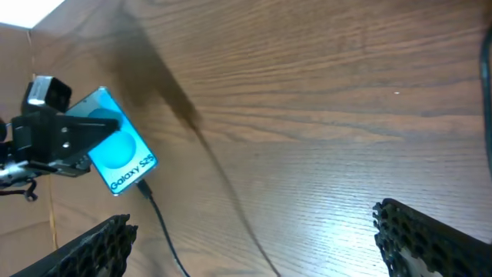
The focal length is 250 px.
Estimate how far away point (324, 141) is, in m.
0.271
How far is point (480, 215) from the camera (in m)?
0.203
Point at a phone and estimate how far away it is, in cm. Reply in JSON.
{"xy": [124, 158], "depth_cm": 32.0}
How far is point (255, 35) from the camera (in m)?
0.306
